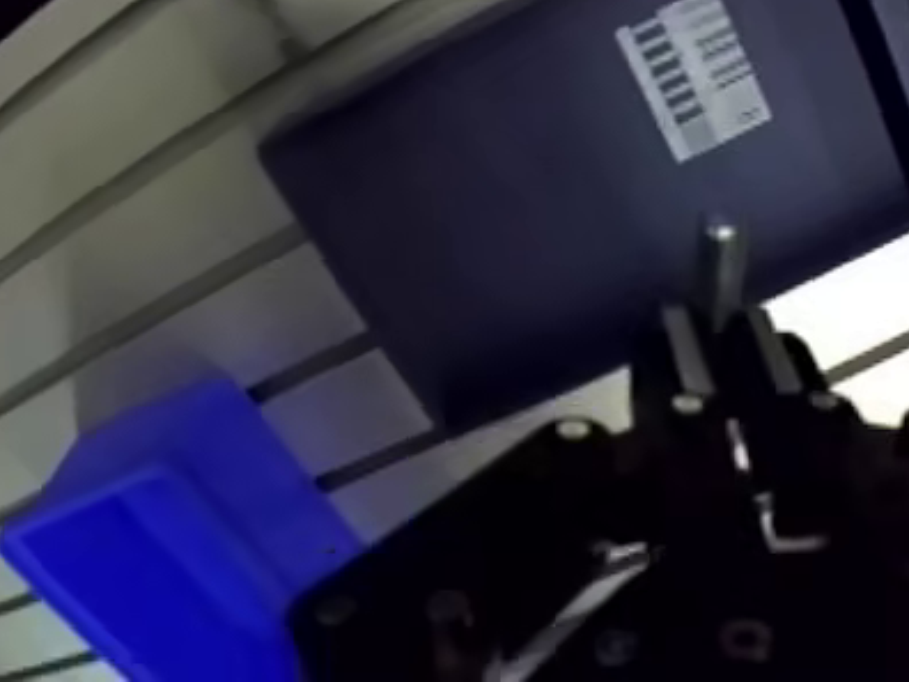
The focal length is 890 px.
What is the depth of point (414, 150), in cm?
29.3
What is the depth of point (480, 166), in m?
0.296
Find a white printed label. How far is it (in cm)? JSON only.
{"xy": [685, 56], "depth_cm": 28.1}
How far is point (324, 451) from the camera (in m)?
0.351
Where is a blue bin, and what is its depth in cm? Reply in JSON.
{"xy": [177, 533], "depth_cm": 36.6}
